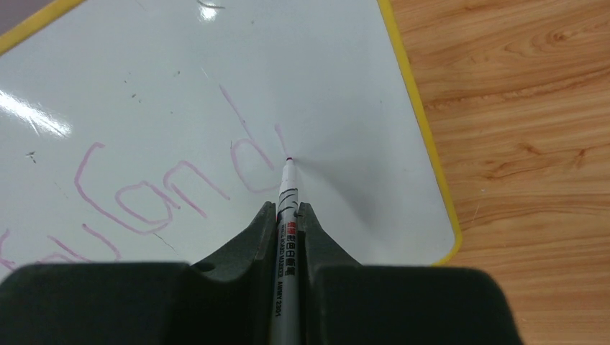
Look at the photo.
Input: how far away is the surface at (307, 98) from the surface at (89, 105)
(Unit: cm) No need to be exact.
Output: 12
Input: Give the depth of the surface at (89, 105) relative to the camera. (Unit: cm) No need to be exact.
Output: 17
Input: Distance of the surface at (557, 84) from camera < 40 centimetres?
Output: Yes.
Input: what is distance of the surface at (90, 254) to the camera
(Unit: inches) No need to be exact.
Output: 8
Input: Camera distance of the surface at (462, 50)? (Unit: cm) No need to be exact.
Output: 33
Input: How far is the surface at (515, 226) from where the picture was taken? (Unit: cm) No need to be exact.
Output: 27
